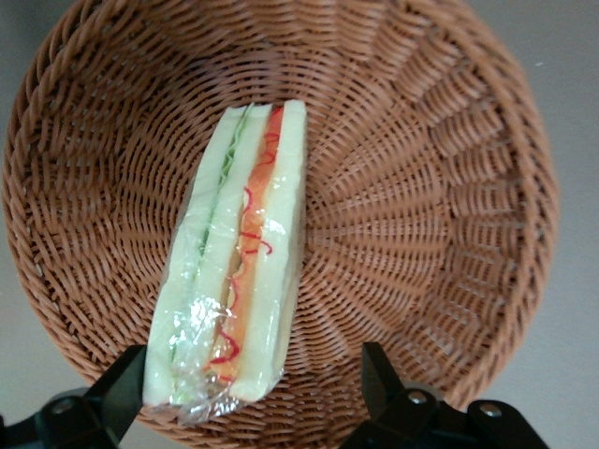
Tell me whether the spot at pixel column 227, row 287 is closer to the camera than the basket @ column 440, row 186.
Yes
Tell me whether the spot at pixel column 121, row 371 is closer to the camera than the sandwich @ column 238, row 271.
Yes
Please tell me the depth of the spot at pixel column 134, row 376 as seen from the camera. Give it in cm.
Approximately 13.2cm.
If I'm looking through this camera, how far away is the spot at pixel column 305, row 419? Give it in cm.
Estimated at 24.2cm.
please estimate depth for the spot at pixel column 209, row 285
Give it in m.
The spot at pixel column 209, row 285 sits about 0.145m away.
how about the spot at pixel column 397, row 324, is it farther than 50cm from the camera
No
